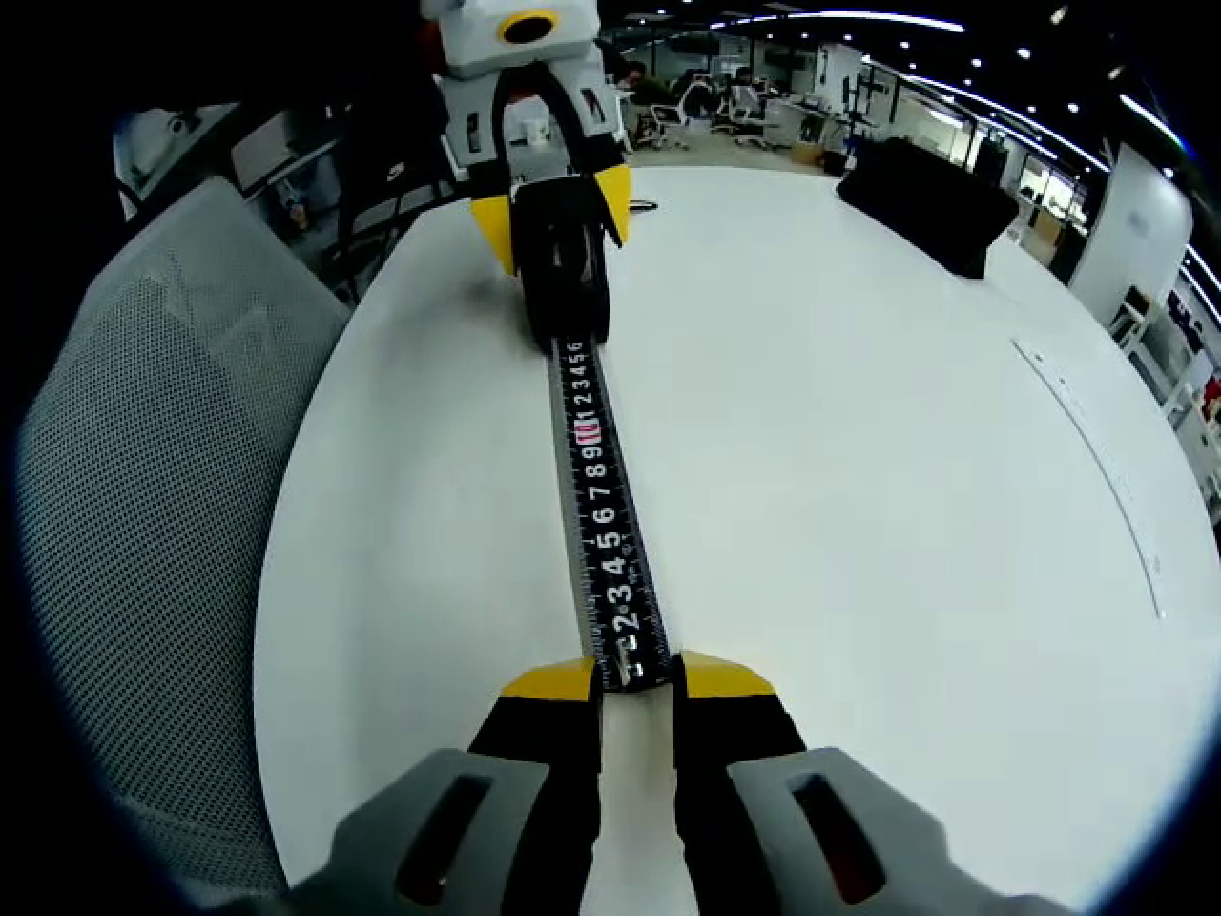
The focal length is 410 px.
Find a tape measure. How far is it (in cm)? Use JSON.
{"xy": [617, 600], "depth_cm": 12.5}
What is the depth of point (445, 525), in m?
0.157
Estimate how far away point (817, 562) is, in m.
0.143
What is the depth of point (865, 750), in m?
0.099
